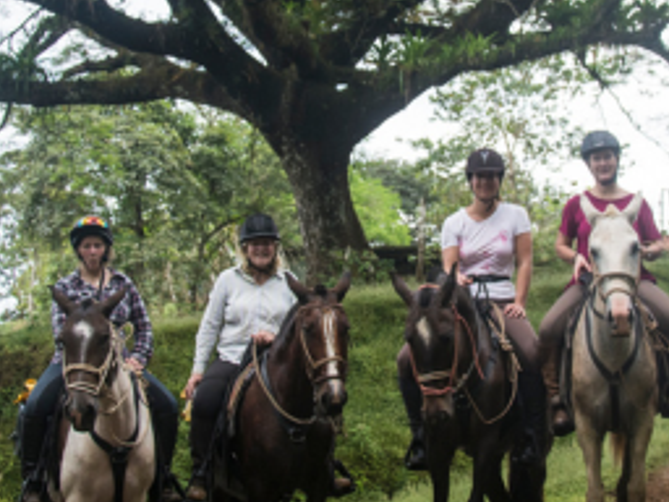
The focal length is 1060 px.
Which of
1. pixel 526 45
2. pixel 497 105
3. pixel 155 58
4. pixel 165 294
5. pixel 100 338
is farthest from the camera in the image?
pixel 497 105

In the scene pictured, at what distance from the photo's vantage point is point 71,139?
19518 millimetres

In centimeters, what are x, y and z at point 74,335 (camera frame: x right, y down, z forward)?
(-157, 51, 652)

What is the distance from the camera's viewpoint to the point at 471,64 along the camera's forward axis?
43.7 feet

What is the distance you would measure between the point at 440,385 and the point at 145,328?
7.83ft

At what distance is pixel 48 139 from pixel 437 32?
7.73 meters

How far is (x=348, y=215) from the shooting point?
625 inches

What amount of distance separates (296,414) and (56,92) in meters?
9.80

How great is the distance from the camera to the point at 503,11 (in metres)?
15.4

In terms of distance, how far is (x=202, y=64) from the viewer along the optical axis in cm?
1542

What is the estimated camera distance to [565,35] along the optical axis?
1383cm

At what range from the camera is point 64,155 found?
1957cm

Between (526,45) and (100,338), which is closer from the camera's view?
(100,338)

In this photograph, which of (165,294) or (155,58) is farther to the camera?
(165,294)

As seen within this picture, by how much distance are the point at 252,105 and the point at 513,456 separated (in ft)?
30.8

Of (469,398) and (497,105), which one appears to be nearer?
(469,398)

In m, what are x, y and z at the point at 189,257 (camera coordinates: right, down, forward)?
(-2.71, 0.12, 20.12)

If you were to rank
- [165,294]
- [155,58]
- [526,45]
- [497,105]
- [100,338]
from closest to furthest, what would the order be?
[100,338] < [526,45] < [155,58] < [165,294] < [497,105]

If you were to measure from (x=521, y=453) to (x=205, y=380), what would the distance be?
2.32 m

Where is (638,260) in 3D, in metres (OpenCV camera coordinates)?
(2.02, 0.06, 6.95)

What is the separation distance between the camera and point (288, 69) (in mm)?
15199

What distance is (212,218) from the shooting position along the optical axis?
20.1 m

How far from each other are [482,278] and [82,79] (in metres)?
9.62
